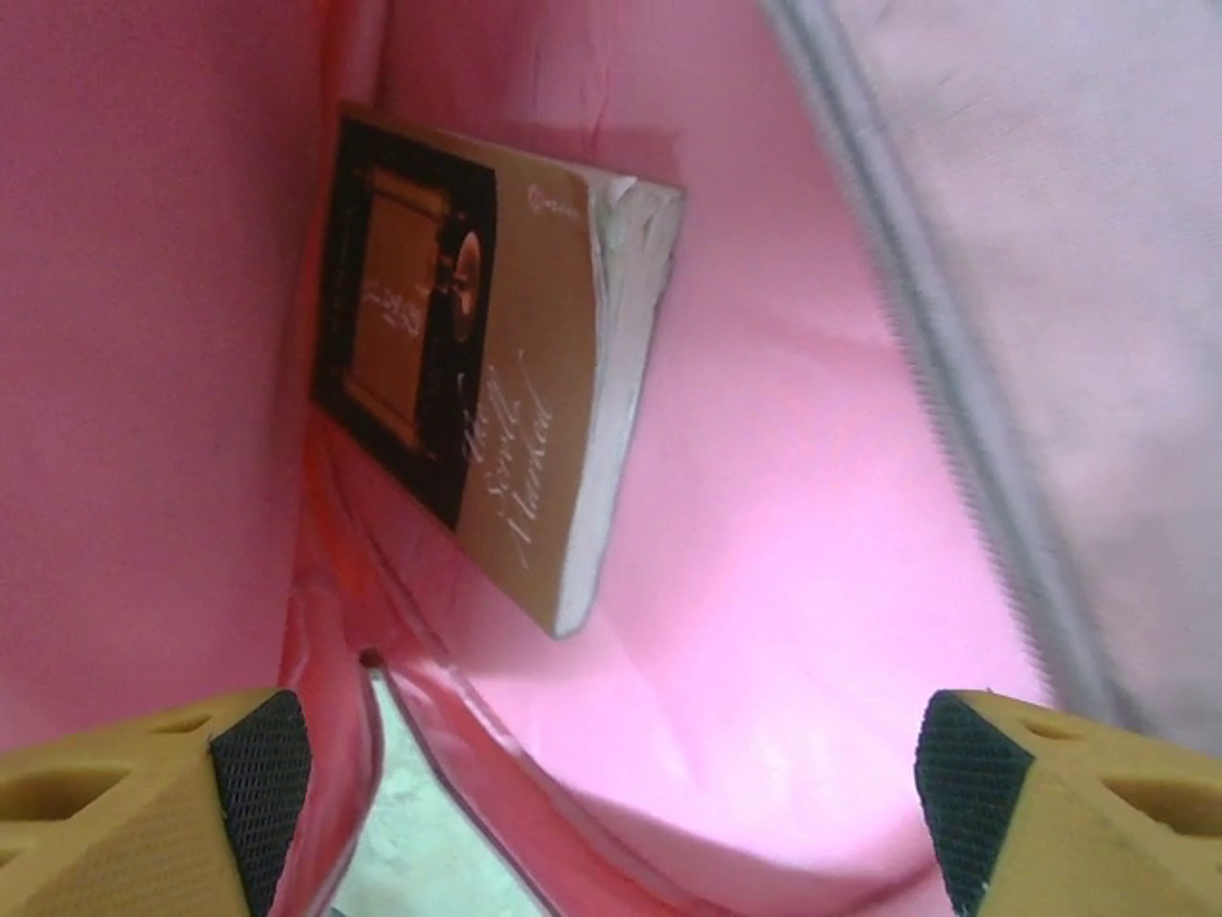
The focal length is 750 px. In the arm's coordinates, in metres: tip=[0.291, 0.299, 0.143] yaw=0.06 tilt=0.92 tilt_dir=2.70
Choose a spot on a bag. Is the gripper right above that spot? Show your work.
Bag: at (940, 306)
Where the gripper would land: (995, 582)
Offset right in the image ≈ -0.008 m
Offset up in the image ≈ 0.061 m
Image right, in the arm's axes = (cos(yaw), sin(yaw)) = (cos(0.06), sin(0.06)) = (0.998, 0.060)
Image up, in the arm's axes = (-sin(yaw), cos(yaw)) = (-0.060, 0.998)
Move = offset right * image right + offset up * image up = -0.008 * (0.998, 0.060) + 0.061 * (-0.060, 0.998) = (-0.012, 0.060) m
Target = tip + move = (0.291, 0.299) + (-0.012, 0.060) = (0.279, 0.359) m
Length of the move = sqrt((-0.012)^2 + 0.060^2) = 0.061 m
Lined up (within 0.02 m)? 0.061 >= 0.02, so no
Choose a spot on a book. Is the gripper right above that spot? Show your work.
Book: at (493, 276)
Where the gripper would land: (995, 582)
Offset right in the image ≈ -0.138 m
Offset up in the image ≈ 0.080 m
Image right, in the arm's axes = (cos(yaw), sin(yaw)) = (cos(0.06), sin(0.06)) = (0.998, 0.060)
Image up, in the arm's axes = (-sin(yaw), cos(yaw)) = (-0.060, 0.998)
Move = offset right * image right + offset up * image up = -0.138 * (0.998, 0.060) + 0.080 * (-0.060, 0.998) = (-0.143, 0.072) m
Target = tip + move = (0.291, 0.299) + (-0.143, 0.072) = (0.148, 0.371) m
Length of the move = sqrt((-0.143)^2 + 0.072^2) = 0.160 m
Lined up (within 0.02 m)? 0.160 >= 0.02, so no
